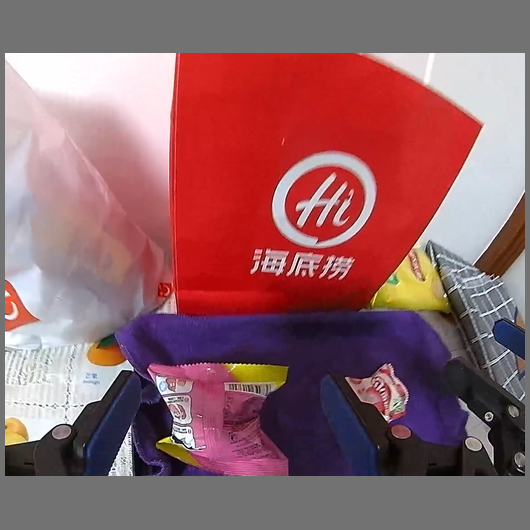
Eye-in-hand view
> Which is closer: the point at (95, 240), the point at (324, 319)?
The point at (95, 240)
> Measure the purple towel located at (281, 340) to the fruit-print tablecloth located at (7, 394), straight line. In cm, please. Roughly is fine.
29 centimeters
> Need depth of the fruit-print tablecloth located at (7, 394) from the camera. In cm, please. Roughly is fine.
16 centimeters
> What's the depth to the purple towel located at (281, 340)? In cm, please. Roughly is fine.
28 centimeters
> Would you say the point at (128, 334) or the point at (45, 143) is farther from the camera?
The point at (128, 334)
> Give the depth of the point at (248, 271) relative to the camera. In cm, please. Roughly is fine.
24 centimeters
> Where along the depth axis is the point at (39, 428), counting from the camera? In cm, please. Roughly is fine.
16 centimeters
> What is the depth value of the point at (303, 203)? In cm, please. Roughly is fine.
20 centimeters
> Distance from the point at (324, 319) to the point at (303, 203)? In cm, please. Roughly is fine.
13 centimeters
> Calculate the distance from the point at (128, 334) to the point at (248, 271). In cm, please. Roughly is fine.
12 centimeters
